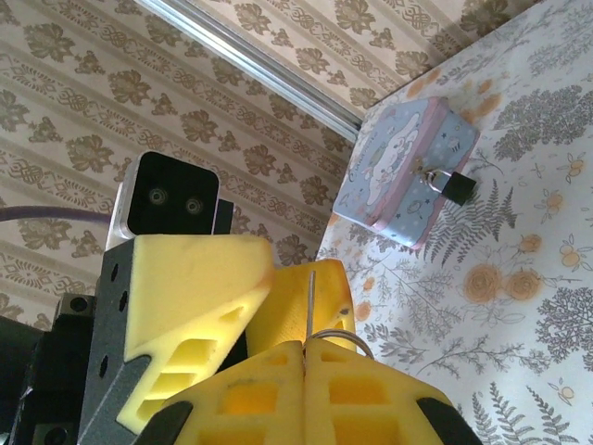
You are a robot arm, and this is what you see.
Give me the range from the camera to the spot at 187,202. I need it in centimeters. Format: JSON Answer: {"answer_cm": 17.5}
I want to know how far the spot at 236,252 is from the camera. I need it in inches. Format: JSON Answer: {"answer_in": 3.9}
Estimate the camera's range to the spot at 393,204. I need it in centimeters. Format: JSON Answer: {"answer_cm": 42.1}
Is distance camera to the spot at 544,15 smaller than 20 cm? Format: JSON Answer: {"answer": false}
